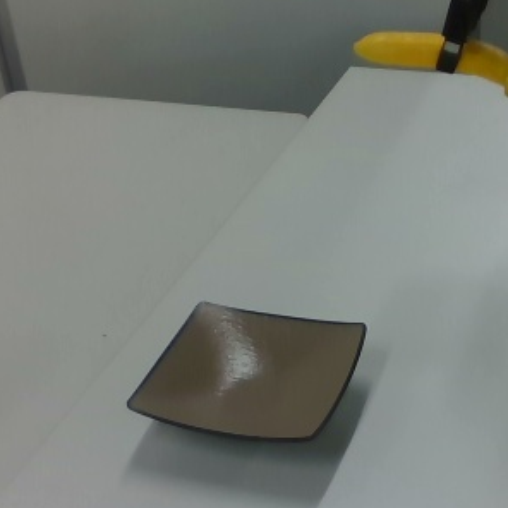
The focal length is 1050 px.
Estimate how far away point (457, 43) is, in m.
1.148
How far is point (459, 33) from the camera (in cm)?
112.4
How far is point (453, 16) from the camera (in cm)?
110.6
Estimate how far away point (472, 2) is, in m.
1.084
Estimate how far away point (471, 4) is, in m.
1.086
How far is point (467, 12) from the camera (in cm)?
109.6
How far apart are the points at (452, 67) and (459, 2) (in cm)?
8.9
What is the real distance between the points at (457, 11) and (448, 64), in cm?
7.2
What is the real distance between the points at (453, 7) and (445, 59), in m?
0.073
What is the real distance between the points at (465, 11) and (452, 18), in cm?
1.8
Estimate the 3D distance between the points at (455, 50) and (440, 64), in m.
0.024
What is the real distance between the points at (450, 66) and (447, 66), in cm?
0.4
